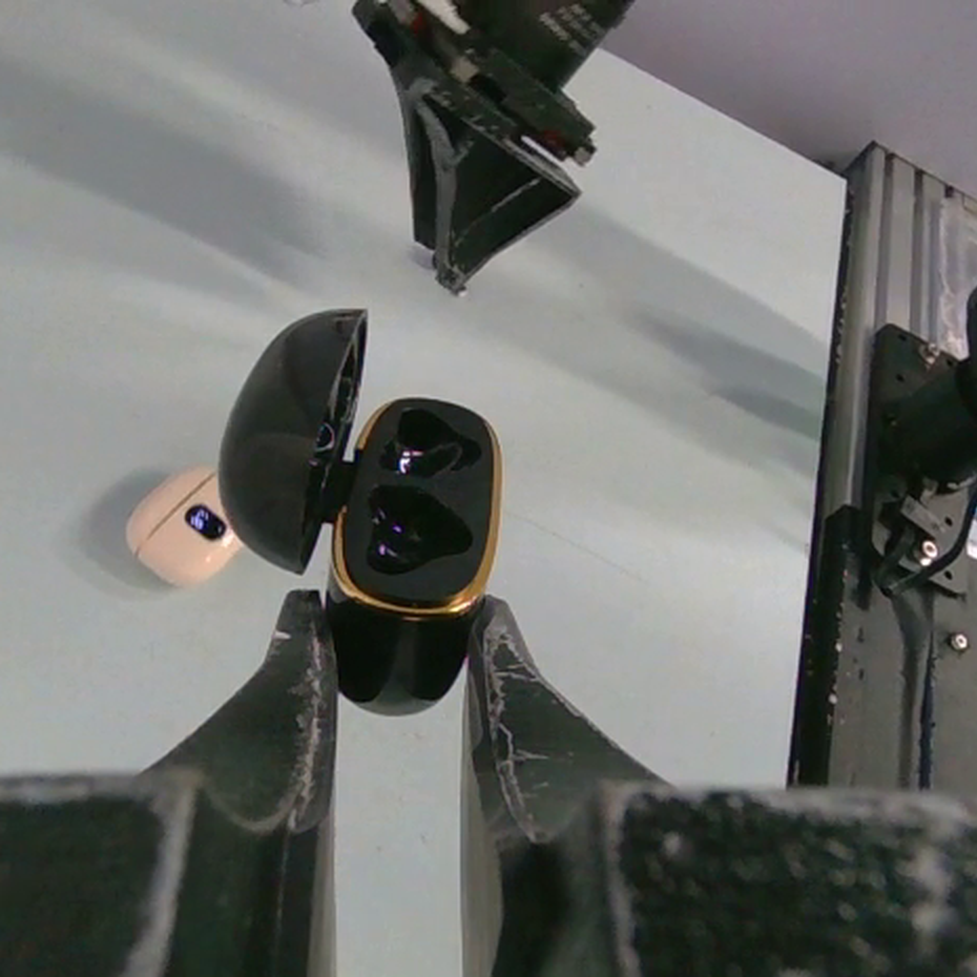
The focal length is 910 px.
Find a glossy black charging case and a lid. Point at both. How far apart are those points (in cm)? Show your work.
Glossy black charging case: at (402, 499), depth ≈ 13.0 cm
Lid: at (284, 442), depth ≈ 12.0 cm
Difference across the image ≈ 1.7 cm
Depth difference = 13.0 − 12.0 = 1.0 cm
Straight-line distance = √(difference across the image² + depth difference²) = √(1.7² + 1.0²) = 2.0 cm
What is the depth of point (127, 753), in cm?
36.2
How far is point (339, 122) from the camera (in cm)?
56.3
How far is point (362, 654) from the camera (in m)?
0.114
